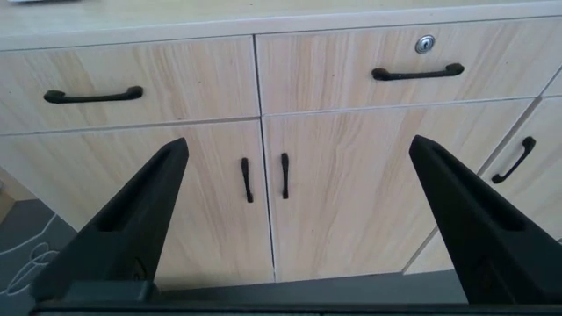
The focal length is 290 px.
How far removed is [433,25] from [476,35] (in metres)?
0.076

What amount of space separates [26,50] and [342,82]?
42.1 centimetres

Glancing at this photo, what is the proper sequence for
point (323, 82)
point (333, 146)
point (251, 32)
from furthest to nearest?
point (333, 146), point (323, 82), point (251, 32)

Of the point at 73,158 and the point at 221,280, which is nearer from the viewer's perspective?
the point at 73,158

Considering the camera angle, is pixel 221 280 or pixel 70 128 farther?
pixel 221 280

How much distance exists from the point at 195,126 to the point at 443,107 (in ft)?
1.468

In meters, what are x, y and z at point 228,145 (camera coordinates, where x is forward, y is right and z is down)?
(0.534, -0.094, -0.023)

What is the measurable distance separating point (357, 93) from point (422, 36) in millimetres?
120

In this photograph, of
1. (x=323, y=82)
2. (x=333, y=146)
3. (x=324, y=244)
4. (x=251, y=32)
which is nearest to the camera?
(x=251, y=32)

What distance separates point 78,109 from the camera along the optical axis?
43.5cm

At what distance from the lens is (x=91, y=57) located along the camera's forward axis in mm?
372

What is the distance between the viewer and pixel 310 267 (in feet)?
3.447

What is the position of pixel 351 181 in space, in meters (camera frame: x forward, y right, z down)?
(0.684, 0.170, 0.056)

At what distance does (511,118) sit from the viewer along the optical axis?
566 mm

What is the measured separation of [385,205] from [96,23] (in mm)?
718

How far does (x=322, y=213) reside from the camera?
77.1cm

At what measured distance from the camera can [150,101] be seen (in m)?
0.436

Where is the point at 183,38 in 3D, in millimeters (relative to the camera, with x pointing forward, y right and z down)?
(366, -123, -152)

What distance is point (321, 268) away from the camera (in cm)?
106.6

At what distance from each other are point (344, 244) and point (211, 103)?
0.681 m

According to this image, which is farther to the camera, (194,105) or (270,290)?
(270,290)

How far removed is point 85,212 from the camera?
0.675 metres

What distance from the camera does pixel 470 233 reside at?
8.6 centimetres
